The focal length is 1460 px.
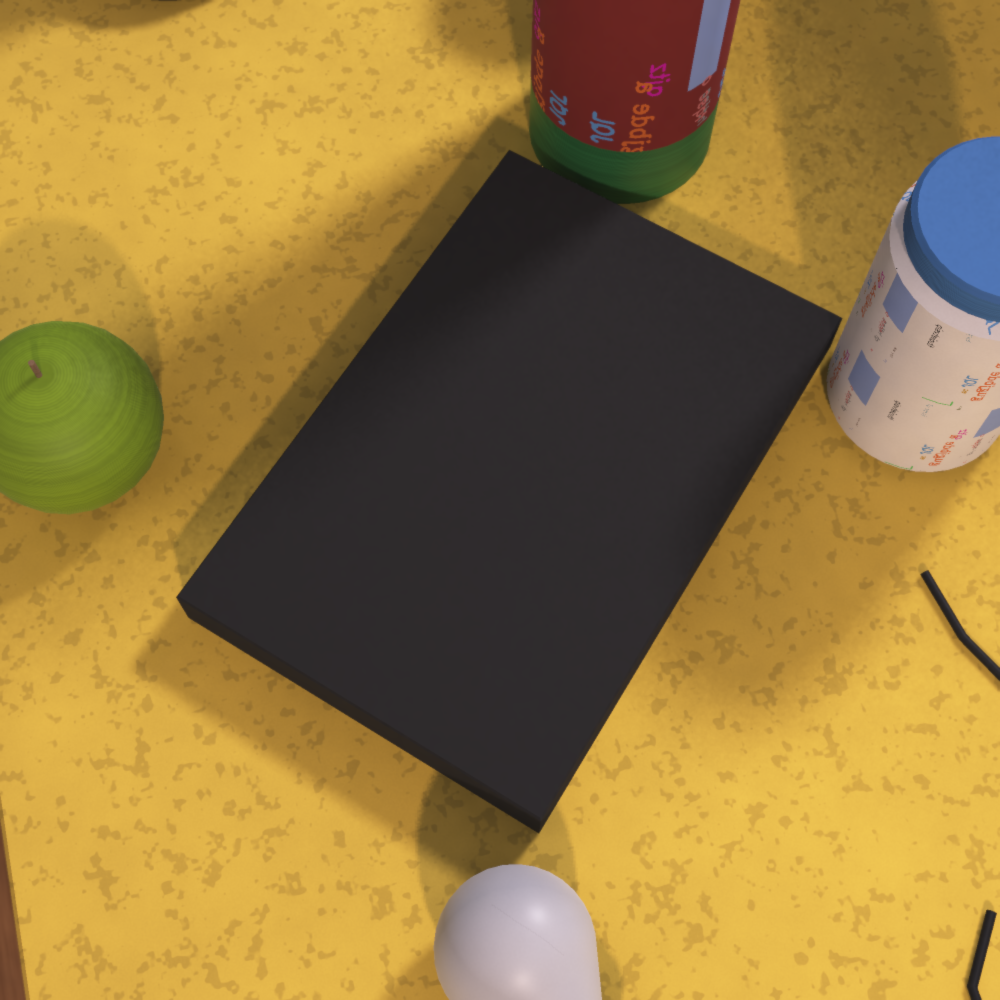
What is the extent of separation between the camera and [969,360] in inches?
21.21

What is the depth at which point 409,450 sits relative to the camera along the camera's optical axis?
60.7 centimetres

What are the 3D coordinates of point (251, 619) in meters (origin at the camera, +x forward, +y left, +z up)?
(0.577, 0.098, -0.047)

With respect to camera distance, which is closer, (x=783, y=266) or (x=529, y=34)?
(x=783, y=266)

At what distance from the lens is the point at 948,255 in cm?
51.4

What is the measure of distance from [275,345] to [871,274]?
26.2cm

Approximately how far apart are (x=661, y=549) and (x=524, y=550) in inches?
2.18

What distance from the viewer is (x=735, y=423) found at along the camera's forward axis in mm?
612

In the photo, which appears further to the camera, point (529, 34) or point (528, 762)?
point (529, 34)

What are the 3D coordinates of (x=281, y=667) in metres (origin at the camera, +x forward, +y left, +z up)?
(0.581, 0.087, -0.067)

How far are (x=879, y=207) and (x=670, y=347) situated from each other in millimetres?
142

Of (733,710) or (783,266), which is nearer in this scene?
(733,710)

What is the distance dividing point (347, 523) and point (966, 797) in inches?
10.63

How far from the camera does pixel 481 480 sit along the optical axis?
23.68 inches

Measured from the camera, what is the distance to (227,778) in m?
0.580

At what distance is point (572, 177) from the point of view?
0.681 m

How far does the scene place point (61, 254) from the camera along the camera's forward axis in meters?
0.677

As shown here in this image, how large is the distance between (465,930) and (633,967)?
82mm

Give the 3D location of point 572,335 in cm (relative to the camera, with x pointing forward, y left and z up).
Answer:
(62.9, -3.1, 7.1)

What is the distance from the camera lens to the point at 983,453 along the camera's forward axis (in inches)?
25.06

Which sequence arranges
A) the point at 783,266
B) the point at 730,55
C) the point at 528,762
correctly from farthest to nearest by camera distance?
1. the point at 730,55
2. the point at 783,266
3. the point at 528,762

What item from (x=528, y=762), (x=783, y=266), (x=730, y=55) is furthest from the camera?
(x=730, y=55)

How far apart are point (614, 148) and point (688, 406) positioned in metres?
0.126
